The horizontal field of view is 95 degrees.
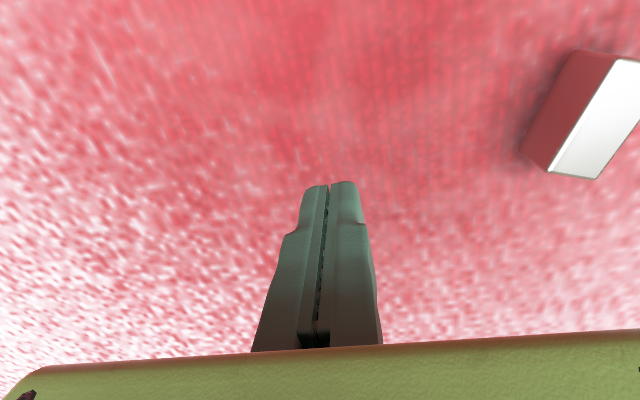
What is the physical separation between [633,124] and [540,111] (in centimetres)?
4.0

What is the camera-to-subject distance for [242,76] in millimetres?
179

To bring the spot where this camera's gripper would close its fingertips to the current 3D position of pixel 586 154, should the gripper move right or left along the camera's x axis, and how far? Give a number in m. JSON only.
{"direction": "right", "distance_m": 0.132}

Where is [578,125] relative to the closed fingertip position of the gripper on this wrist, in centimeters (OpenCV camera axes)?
(12.1, -3.0, 0.2)

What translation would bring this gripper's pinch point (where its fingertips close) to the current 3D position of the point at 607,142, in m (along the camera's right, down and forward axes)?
(0.139, -0.022, 0.005)

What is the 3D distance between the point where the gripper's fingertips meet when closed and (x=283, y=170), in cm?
7.5

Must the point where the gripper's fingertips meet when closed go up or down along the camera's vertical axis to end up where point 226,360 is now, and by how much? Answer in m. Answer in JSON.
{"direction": "down", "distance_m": 0.034}

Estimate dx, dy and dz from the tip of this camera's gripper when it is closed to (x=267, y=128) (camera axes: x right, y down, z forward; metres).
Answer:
(-0.043, -0.040, 0.049)

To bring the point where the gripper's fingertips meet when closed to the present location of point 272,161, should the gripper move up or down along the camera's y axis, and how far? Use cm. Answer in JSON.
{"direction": "up", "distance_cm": 2.0}

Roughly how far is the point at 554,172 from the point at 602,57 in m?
0.057

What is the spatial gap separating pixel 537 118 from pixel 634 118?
0.132 ft

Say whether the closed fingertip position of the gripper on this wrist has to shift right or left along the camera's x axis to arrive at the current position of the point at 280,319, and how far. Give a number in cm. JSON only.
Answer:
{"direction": "left", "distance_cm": 1.7}

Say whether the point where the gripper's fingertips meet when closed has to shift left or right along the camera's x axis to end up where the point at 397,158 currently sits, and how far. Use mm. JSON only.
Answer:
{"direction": "right", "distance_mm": 45}

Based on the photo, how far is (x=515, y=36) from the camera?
15.8cm

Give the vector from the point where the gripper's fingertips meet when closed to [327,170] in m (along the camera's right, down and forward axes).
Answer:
(-0.002, -0.013, 0.062)

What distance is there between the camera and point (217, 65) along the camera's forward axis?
177mm

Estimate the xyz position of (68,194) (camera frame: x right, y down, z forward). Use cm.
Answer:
(-20.2, -0.4, 23.7)

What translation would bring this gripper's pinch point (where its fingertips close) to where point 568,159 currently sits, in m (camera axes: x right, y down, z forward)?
(0.124, -0.014, 0.011)

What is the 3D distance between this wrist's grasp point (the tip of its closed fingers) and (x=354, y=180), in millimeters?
68

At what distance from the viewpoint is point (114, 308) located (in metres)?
0.312
